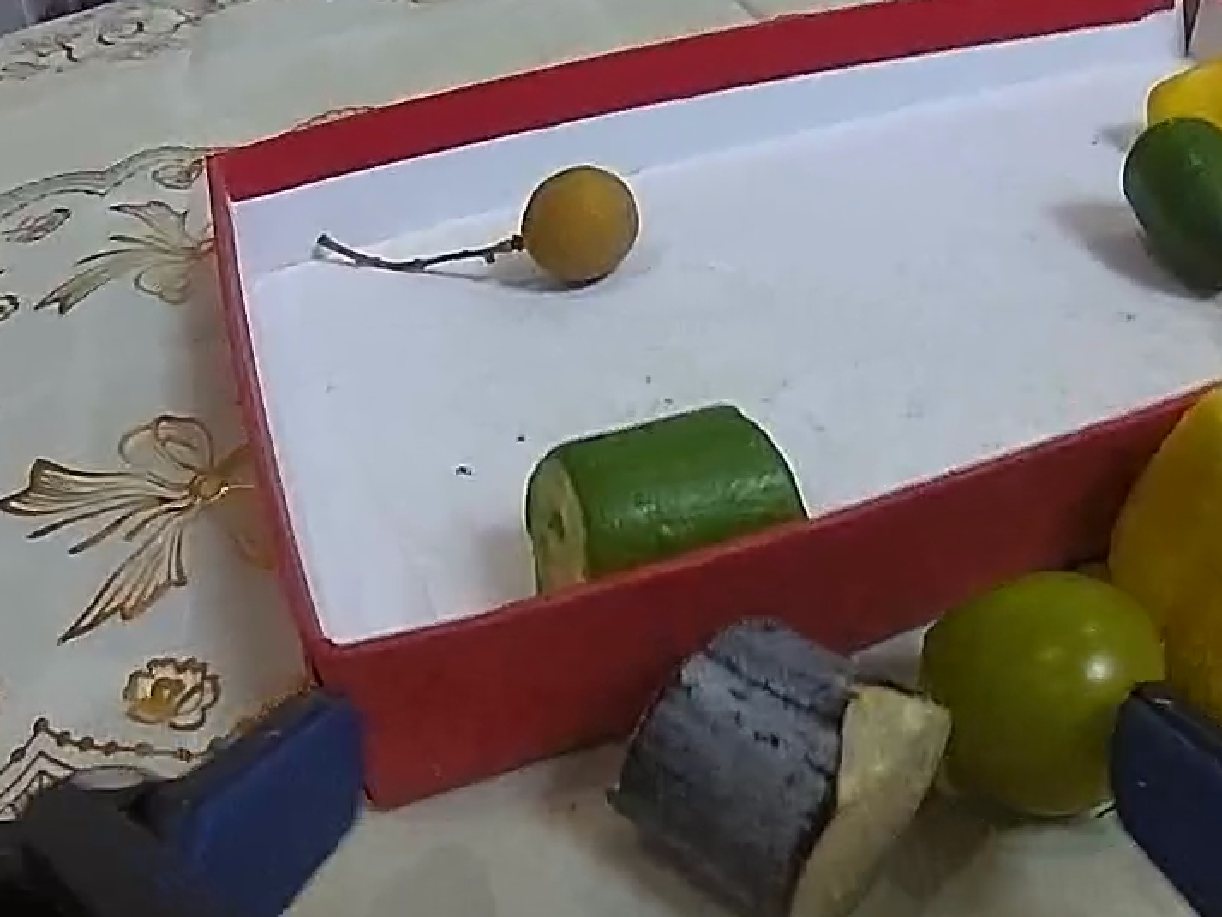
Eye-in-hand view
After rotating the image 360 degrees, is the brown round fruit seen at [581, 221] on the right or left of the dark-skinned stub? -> Left
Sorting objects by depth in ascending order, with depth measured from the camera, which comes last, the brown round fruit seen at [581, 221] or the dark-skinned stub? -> The brown round fruit
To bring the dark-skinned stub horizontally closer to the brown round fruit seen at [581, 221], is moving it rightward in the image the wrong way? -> Yes
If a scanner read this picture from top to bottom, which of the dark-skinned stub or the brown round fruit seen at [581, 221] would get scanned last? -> The dark-skinned stub
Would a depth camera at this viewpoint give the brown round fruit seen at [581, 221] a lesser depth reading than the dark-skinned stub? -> No
